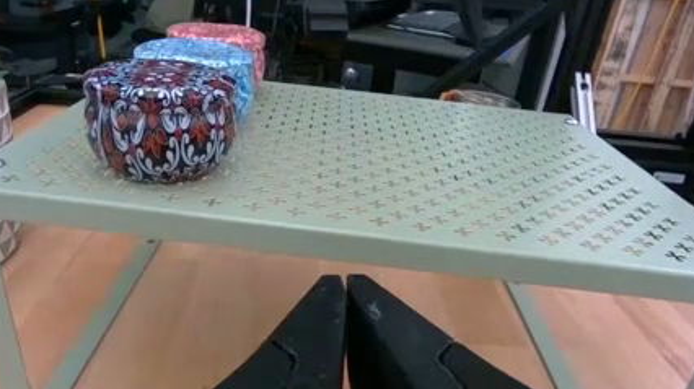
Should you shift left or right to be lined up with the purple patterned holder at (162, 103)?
Left.
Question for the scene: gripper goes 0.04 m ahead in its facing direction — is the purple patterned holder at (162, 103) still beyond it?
Yes.
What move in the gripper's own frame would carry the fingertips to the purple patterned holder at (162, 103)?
Left by 0.055 m, then up by 0.026 m, then forward by 0.087 m.
